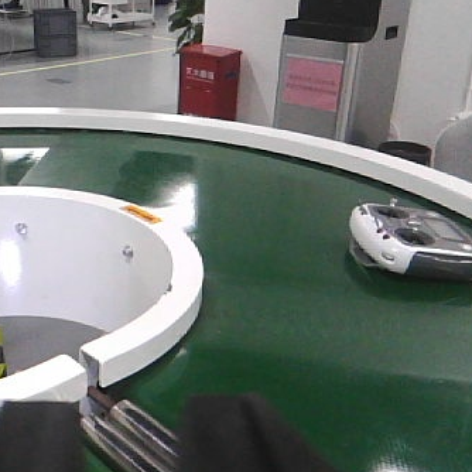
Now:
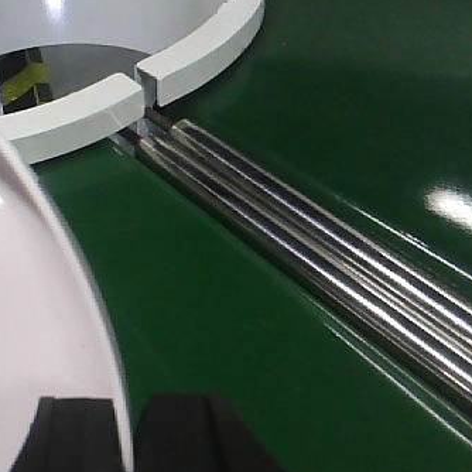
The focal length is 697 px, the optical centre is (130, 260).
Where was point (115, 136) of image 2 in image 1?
[57, 413]
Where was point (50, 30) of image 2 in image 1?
[5, 303]
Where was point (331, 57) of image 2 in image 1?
[262, 346]
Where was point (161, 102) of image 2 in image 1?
[103, 383]
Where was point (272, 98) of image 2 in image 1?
[208, 383]
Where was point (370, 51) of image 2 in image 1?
[298, 343]
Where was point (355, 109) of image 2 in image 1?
[286, 398]
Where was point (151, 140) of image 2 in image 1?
[92, 420]
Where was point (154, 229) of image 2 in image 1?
out of view
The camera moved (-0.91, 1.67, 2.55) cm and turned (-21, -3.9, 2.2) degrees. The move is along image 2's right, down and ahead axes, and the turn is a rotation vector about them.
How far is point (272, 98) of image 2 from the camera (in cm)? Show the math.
Same point in image 1: (208, 383)
Lens distortion: small
With the camera's turn undone = (208, 383) rotated by (21, 3.9, -2.2) degrees = (257, 120)
Shift in y = 120 - 98 = 22 px
Pixels from centre = 120 - 260 = -140 px
Depth = (focal length * move down - pixels from centre * move ahead) / shift = (697 * 1.67 - (-140) * 2.55) / 22 = (1163.99 - (-357)) / 22 = 1520.99 / 22 = 69.1 cm
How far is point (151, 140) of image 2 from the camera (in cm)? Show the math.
Same point in image 1: (92, 420)
Lens distortion: small
With the camera's turn undone = (92, 420) rotated by (21, 3.9, -2.2) degrees = (141, 161)
Shift in y = 161 - 140 = 21 px
Pixels from centre = 161 - 260 = -99 px
Depth = (focal length * move down - pixels from centre * move ahead) / shift = (697 * 1.67 - (-99) * 2.55) / 21 = (1163.99 - (-252.45)) / 21 = 1416.44 / 21 = 67.4 cm
